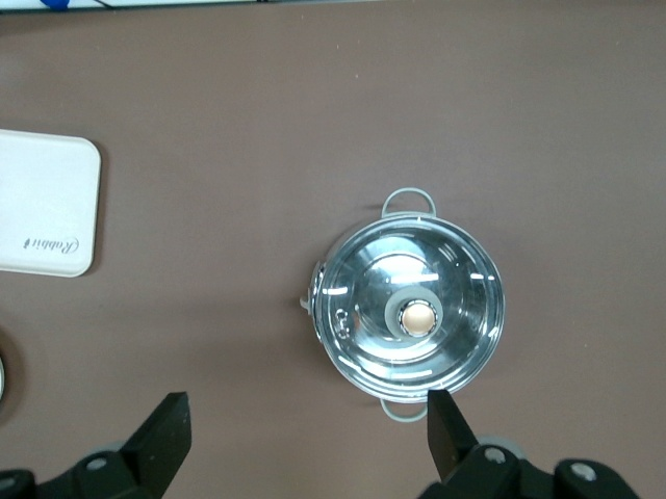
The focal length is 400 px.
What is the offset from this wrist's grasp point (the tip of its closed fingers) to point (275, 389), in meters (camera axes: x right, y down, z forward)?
(-0.087, 0.164, 0.485)

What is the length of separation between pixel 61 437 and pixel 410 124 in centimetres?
75.9

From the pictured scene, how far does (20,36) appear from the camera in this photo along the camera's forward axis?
63.0 cm

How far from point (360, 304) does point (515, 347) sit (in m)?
0.269

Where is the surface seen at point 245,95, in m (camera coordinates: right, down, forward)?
(-0.142, -0.246, 0.632)

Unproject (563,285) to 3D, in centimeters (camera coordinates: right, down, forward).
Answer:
(36.5, 5.5, 64.0)

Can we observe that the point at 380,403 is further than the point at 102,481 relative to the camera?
Yes

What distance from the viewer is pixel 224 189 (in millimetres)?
638

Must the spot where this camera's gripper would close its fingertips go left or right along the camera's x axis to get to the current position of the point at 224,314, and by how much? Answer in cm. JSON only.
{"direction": "left", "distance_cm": 16.8}

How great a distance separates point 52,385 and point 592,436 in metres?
0.883

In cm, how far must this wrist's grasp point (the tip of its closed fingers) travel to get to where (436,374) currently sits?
42.9

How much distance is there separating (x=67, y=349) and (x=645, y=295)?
3.078ft

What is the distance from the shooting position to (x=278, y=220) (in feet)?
2.097

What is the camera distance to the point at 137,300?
2.116 ft

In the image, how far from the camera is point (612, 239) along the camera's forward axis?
637mm

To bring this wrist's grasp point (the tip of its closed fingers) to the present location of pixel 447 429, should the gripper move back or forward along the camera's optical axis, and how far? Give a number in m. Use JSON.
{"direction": "back", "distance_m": 0.043}

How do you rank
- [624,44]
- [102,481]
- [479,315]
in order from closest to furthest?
1. [102,481]
2. [479,315]
3. [624,44]

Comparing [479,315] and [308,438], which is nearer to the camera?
[479,315]

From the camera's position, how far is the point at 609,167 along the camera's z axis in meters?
0.633

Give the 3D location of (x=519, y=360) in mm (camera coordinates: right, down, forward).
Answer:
(297, 176, 645)

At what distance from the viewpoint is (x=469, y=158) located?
0.634 metres

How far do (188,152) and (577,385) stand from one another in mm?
727

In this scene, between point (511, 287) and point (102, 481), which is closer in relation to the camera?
point (102, 481)

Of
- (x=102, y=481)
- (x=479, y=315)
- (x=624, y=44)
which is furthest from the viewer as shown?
(x=624, y=44)

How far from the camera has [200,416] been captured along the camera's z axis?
65.1 cm

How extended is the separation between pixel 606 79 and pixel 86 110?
2.696ft

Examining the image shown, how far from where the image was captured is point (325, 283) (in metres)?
0.528
